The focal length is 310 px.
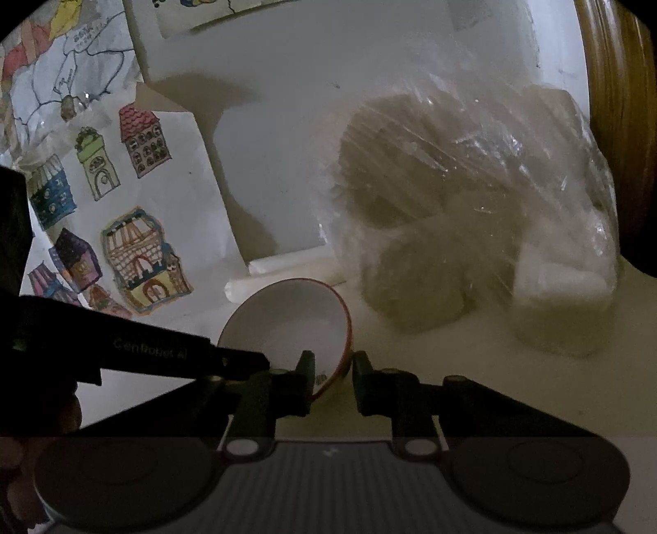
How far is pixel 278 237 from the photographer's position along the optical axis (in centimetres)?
26.2

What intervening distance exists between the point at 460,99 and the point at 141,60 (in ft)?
0.741

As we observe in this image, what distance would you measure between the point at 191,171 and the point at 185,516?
239 mm

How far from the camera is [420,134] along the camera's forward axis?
0.134 metres

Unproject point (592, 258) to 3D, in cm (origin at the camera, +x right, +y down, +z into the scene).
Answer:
(11.9, -1.2, 10.1)

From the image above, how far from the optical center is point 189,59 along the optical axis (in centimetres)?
16.2

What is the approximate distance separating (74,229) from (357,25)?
0.304m

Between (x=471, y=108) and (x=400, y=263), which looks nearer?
(x=471, y=108)

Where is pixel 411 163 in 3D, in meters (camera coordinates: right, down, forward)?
(0.040, -0.062, 0.143)

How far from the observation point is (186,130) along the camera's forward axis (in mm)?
194

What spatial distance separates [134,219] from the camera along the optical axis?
223mm

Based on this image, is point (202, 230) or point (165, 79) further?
point (202, 230)

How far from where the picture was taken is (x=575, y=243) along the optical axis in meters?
0.109

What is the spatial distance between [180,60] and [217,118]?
60 mm

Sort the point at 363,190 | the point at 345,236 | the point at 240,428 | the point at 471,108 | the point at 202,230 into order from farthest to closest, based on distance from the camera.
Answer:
the point at 202,230 → the point at 345,236 → the point at 363,190 → the point at 471,108 → the point at 240,428

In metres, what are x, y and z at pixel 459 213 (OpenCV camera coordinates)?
(0.071, -0.040, 0.156)

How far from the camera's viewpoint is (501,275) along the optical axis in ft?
0.526

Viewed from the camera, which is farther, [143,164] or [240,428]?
[143,164]

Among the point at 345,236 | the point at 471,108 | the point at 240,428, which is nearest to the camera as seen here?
the point at 240,428

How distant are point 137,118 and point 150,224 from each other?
0.307 feet

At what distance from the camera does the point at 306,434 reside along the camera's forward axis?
0.158m

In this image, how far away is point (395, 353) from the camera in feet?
0.614

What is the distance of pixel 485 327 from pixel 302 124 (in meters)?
0.198
